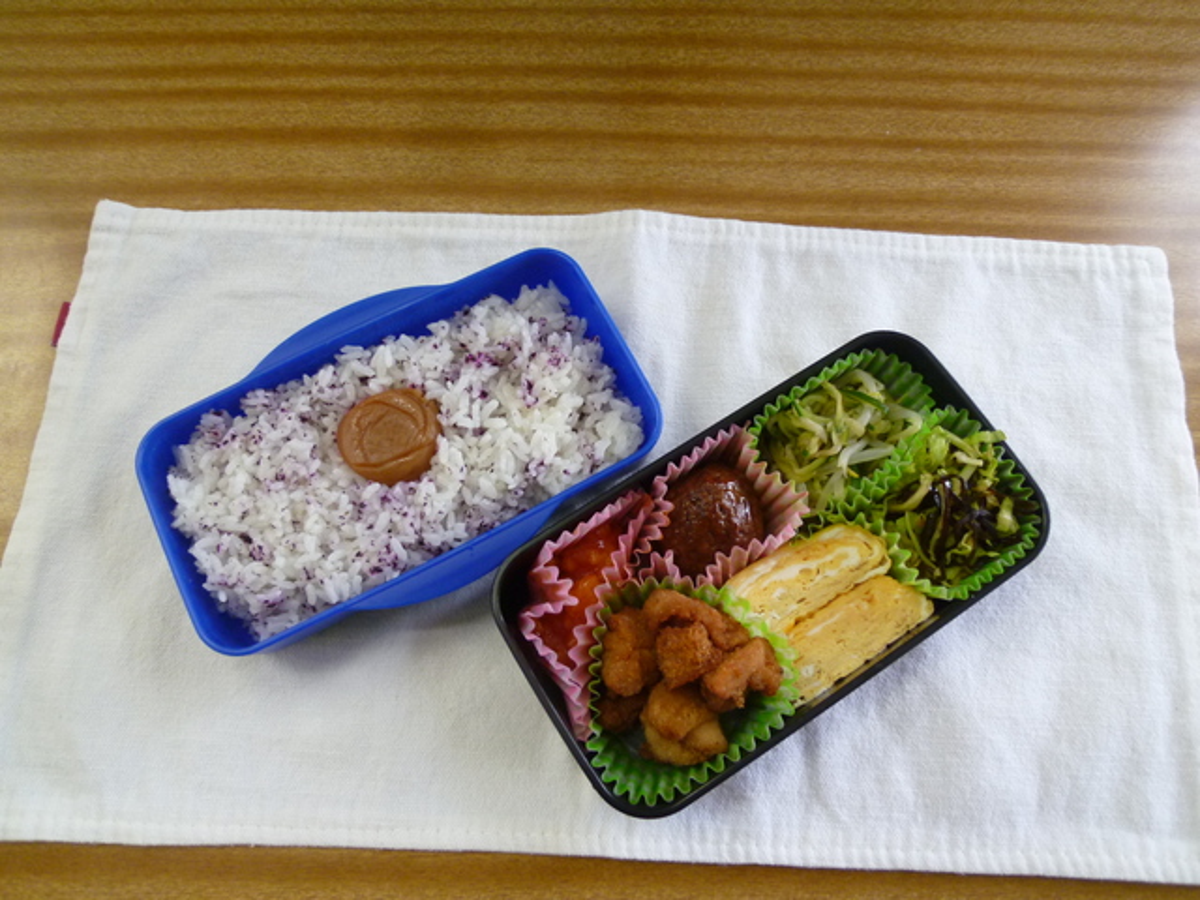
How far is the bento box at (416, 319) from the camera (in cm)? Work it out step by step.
Edge pixels: (161, 546), (635, 357)
Real span: about 20.1 cm
Span in the image = sqrt((635 - 161)^2 + (546 - 357)^2) = 510 px
Focal length: about 830 px
Depth = focal length * real span / span in the image = 830 * 20.1 / 510 = 32.7 cm
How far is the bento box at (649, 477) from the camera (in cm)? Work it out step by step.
Edge pixels: (546, 716), (986, 417)
Real span: about 20.2 cm
Span in the image = sqrt((986 - 546)^2 + (716 - 417)^2) = 532 px
Depth = focal length * real span / span in the image = 830 * 20.2 / 532 = 31.5 cm
